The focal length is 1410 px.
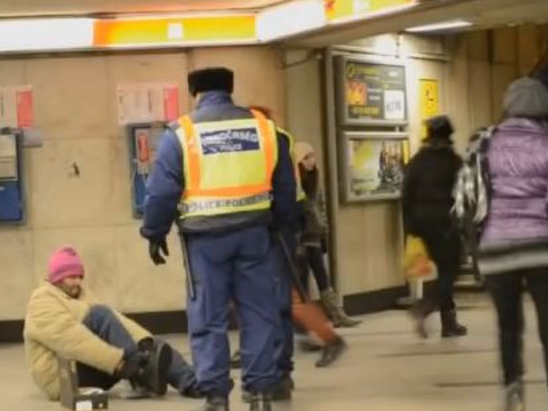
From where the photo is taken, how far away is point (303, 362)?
29.9 feet

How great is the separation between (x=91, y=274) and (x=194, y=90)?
4.83 metres

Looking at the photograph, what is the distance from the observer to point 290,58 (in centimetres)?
1135

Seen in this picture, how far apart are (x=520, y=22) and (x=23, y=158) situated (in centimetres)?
407

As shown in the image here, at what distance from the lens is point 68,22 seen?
1085 centimetres

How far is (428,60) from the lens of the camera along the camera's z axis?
517 inches

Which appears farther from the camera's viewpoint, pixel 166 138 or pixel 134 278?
pixel 134 278

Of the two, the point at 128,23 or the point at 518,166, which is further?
the point at 128,23

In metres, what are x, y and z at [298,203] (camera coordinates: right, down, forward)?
(0.12, -0.01, 6.76)

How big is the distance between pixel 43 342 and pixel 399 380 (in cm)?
203

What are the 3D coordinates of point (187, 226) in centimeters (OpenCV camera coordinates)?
(-39, 9, 631)

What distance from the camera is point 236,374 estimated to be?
8662mm

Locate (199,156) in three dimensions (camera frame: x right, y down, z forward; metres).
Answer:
(-0.33, -0.22, 6.29)

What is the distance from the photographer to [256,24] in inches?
434

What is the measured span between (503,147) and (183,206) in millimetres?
1442

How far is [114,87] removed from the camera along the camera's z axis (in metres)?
11.1

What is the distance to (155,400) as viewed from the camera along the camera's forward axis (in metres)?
7.84

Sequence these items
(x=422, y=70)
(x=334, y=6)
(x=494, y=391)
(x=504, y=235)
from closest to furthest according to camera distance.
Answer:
(x=504, y=235) < (x=494, y=391) < (x=334, y=6) < (x=422, y=70)

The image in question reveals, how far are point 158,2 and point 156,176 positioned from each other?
4281 mm

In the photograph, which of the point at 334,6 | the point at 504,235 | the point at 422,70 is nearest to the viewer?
the point at 504,235

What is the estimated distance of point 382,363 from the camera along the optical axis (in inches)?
351

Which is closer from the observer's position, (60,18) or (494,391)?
(494,391)

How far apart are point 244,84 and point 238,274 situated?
16.2 feet
